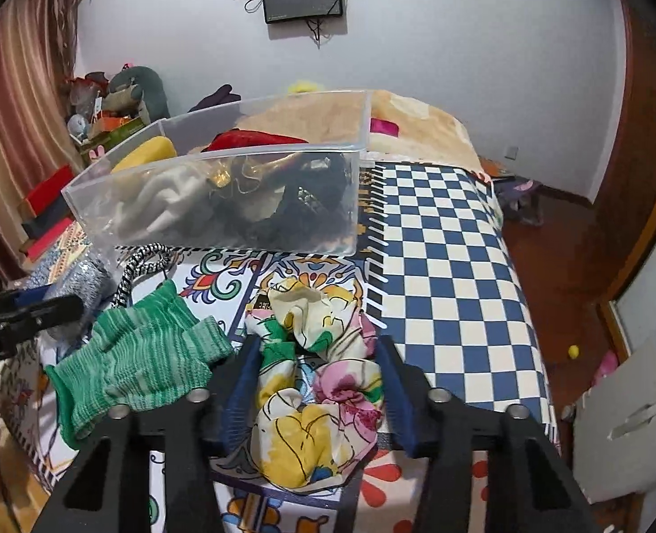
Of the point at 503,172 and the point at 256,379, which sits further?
the point at 503,172

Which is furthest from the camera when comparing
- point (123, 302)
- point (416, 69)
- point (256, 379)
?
point (416, 69)

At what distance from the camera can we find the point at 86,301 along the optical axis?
14.0 cm

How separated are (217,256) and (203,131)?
0.603 feet

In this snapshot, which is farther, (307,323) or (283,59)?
(283,59)

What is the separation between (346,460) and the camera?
81 millimetres

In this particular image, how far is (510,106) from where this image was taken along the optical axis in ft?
3.768

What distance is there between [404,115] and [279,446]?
781 mm

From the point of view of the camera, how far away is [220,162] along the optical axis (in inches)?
5.03

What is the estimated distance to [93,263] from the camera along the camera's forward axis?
0.158m

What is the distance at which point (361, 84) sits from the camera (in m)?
1.252

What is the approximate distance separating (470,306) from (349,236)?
0.262 ft

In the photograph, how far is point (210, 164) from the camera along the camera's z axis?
12.9cm

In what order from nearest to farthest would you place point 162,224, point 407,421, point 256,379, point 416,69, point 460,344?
point 407,421, point 256,379, point 460,344, point 162,224, point 416,69

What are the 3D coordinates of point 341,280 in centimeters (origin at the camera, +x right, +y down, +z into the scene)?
(0.8, 0.8, 15.8)

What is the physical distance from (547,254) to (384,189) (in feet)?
4.442

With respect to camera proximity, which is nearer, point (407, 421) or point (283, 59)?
point (407, 421)

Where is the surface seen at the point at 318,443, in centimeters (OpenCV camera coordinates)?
(-0.3, 6.0, 8.0)

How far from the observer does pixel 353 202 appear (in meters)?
0.140

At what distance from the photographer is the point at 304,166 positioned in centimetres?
12.6

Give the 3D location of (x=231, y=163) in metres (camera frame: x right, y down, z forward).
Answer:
(-0.049, -0.053, 0.128)

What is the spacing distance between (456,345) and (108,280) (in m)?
0.232
